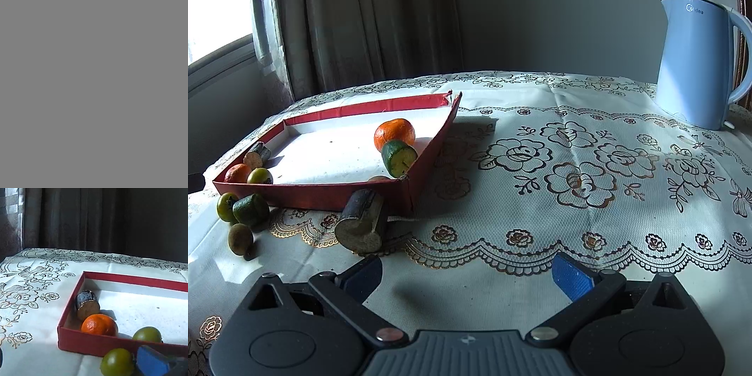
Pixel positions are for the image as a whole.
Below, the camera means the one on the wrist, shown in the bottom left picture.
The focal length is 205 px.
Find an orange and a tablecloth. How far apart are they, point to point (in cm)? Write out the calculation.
Orange: pixel (99, 325), depth ≈ 22.4 cm
Tablecloth: pixel (10, 315), depth ≈ 29.9 cm
Offset across the image ≈ 12.3 cm
Depth offset = 29.9 - 22.4 = 7.5 cm
Distance = √(offset across the image² + depth offset²) = √(12.3² + 7.5²) = 14.4 cm
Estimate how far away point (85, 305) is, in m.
0.27
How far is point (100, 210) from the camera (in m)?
0.91
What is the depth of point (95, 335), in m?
0.21
